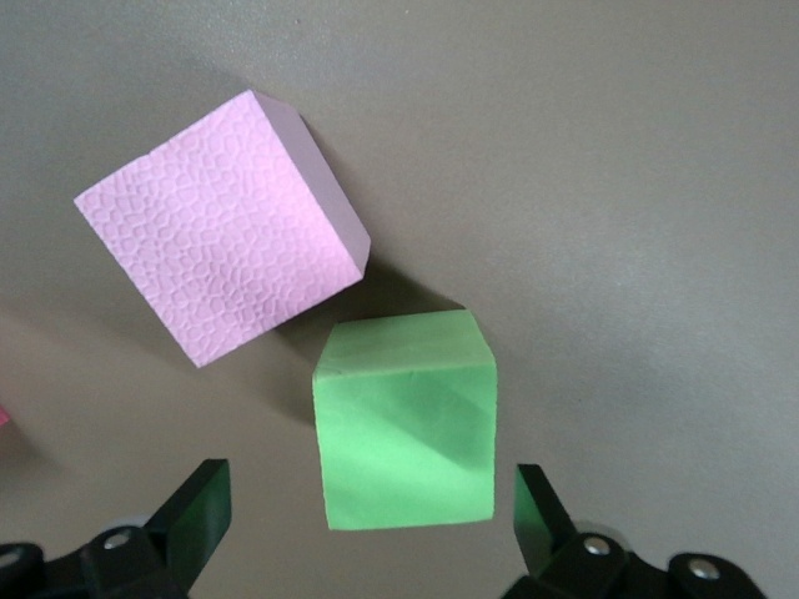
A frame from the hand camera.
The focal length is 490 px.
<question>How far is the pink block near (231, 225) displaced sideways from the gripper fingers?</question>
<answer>My estimate is 0.037 m to the left.</answer>
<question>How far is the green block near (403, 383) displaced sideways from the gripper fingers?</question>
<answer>My estimate is 0.010 m to the right.</answer>
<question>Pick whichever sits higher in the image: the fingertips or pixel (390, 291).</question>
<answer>Pixel (390, 291) is higher in the image.</answer>
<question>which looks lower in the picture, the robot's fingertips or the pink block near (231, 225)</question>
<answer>The robot's fingertips are lower in the picture.</answer>
